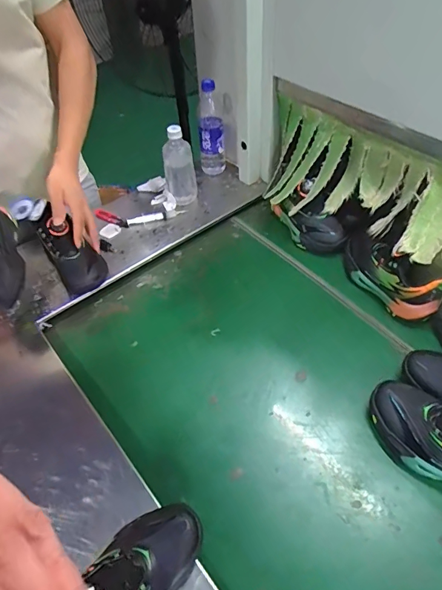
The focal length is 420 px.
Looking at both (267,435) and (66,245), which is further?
(66,245)

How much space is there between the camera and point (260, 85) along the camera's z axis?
0.88 meters

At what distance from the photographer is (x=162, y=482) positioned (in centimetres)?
62.5

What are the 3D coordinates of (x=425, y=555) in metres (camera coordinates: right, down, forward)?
(0.267, 0.340, 0.541)

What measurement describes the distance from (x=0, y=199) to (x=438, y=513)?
925 millimetres

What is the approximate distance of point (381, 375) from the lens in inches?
28.09

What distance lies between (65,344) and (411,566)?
2.146ft

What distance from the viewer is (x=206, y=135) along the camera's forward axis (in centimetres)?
96.3

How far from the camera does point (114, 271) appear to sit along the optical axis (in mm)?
845

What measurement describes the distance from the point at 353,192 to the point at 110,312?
1.791ft

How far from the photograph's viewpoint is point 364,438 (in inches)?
25.09

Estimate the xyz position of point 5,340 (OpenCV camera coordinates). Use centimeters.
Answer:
(-41.8, 8.9, 80.6)

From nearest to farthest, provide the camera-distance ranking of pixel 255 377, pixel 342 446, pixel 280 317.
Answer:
pixel 342 446
pixel 255 377
pixel 280 317

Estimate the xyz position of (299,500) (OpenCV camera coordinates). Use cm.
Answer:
(11.3, 29.7, 60.0)

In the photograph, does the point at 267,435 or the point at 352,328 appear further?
the point at 352,328

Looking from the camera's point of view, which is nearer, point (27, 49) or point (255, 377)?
point (255, 377)

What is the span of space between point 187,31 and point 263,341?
105.8 centimetres

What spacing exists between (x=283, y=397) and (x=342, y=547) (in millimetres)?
222

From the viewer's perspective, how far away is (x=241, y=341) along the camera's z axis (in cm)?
77.0

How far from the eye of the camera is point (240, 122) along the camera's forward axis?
0.96 m

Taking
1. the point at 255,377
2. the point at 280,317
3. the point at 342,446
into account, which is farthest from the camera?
the point at 280,317

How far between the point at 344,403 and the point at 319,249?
13.89 inches

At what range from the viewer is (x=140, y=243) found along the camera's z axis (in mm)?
906
